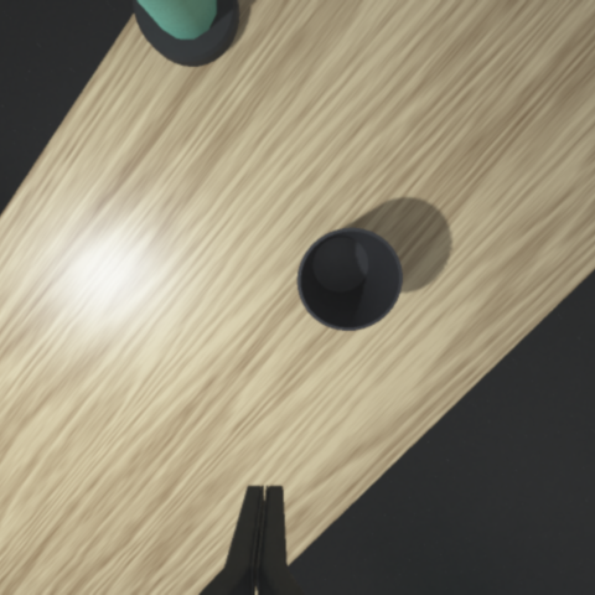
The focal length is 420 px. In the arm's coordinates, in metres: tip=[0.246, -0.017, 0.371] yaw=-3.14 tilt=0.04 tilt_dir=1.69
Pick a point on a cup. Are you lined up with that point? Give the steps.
Cup: at (350, 279)
Spot straight below the gripper: (288, 277)
Error right in the image ≈ 0.064 m
Error up in the image ≈ 0.000 m
Image right, in the arm's axes = (cos(yaw), sin(yaw)) = (cos(-3.14), sin(-3.14)) = (-1.000, -0.002)
Image up, in the arm's axes = (-sin(yaw), cos(yaw)) = (0.002, -1.000)
Move = error right · image right + error up · image up = 0.064 · (-1.000, -0.002) + 0.000 · (0.002, -1.000) = (-0.064, 0.000) m
Goal = tip + move = (0.246, -0.017) + (-0.064, 0.000) = (0.182, -0.017) m
Length of the move = √((-0.064)² + 0.000²) = 0.064 m
Lined up (within 0.02 m)? 0.064 ≥ 0.02, so no
